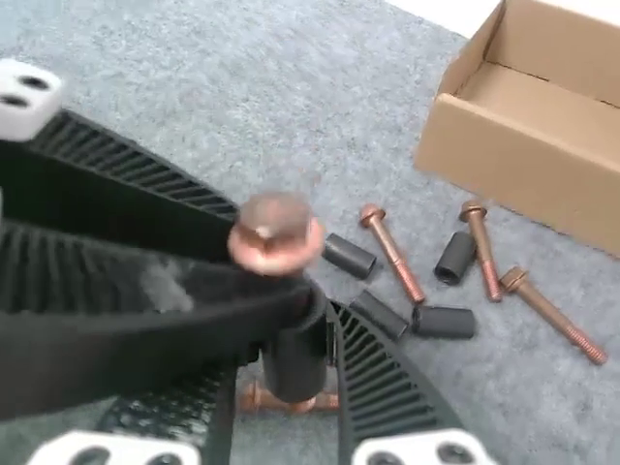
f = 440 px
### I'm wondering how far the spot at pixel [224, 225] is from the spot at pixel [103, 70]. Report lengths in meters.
0.357m.

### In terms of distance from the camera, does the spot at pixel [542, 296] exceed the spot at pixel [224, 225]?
Yes.

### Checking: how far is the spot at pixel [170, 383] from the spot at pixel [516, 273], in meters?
0.249m.

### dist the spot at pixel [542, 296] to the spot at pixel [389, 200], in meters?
0.121m.

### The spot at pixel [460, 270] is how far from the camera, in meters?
0.282m.

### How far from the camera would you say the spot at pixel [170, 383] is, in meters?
0.090m.

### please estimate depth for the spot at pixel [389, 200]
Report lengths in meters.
0.330m.

